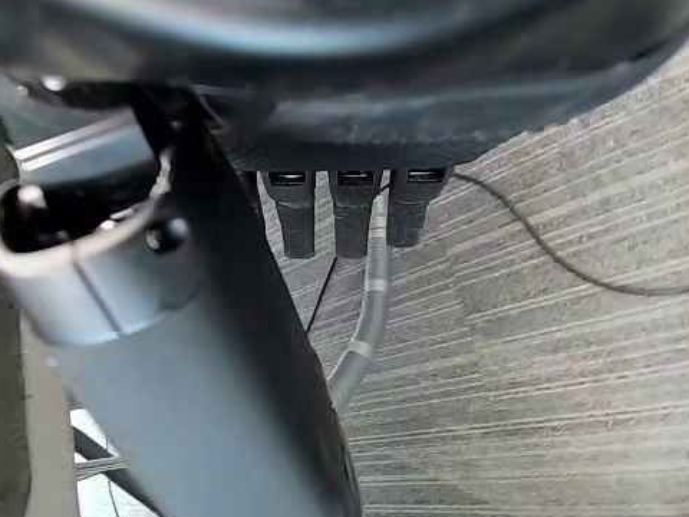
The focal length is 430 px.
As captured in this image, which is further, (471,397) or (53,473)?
(471,397)

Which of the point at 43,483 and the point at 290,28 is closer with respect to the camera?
the point at 290,28

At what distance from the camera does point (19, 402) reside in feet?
0.678

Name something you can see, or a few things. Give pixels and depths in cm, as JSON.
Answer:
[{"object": "grey carpeted floor", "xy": [546, 300], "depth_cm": 61.4}]

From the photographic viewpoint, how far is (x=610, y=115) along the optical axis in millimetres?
591

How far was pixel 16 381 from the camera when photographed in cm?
21.0

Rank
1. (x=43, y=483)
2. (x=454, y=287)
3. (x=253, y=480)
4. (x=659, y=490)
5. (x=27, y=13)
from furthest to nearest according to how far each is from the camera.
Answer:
(x=454, y=287) → (x=659, y=490) → (x=43, y=483) → (x=253, y=480) → (x=27, y=13)

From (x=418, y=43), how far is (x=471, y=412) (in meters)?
0.690

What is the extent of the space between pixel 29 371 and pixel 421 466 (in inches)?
24.69

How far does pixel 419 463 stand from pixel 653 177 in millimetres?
520

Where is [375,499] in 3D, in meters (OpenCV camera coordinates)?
(0.053, 0.423, 0.741)

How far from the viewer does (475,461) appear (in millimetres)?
649

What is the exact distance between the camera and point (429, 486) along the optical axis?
0.686 m

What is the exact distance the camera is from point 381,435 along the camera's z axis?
2.448 ft

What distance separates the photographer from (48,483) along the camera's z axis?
205mm

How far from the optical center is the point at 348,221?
156mm

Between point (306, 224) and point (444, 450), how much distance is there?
0.635 meters

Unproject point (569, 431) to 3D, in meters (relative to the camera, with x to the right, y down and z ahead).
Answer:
(0.298, 0.231, 0.583)
